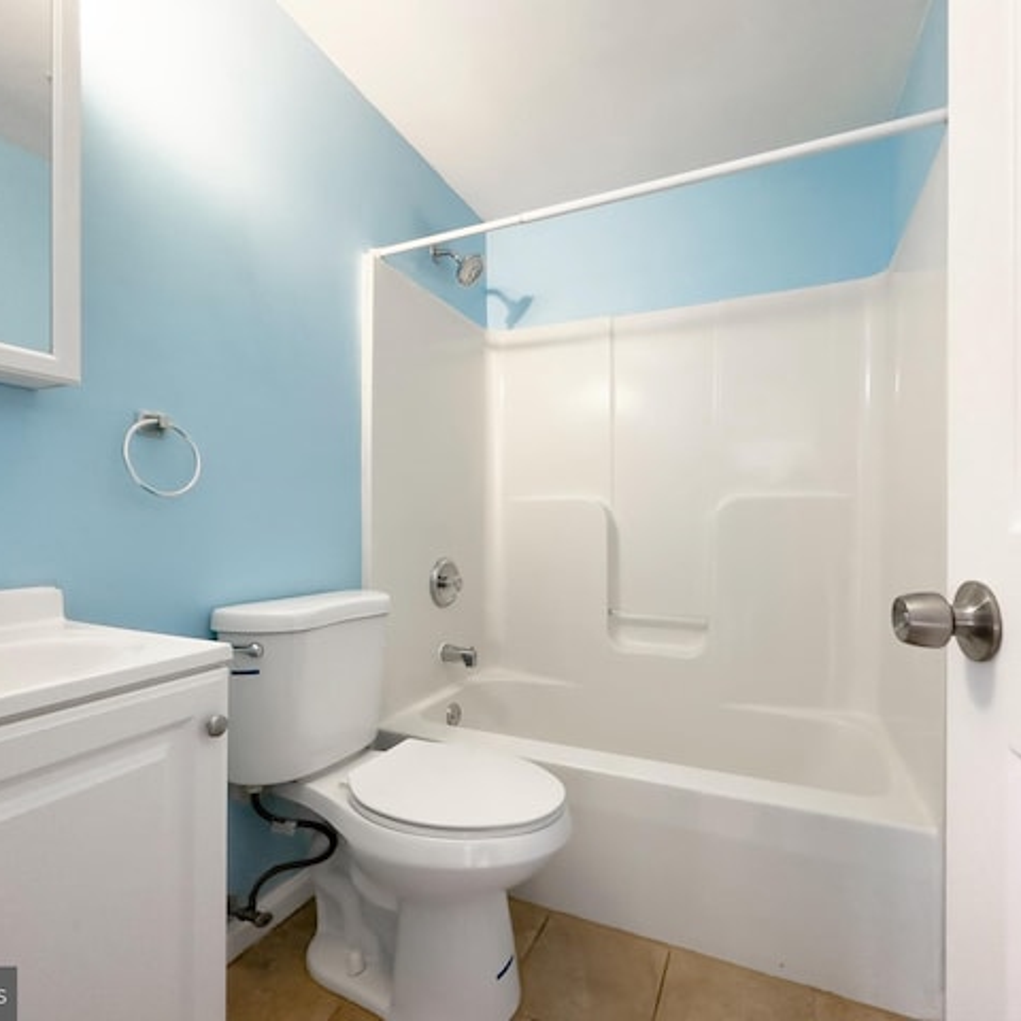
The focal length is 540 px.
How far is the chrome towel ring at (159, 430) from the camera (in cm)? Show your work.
Endpoints: (161, 413), (161, 498)
True size ≈ 16.0 cm
Apparent size = 498 - 413 = 85 px
Depth = focal length × true size / apparent size = 540 × 16.0 / 85 = 101.6 cm
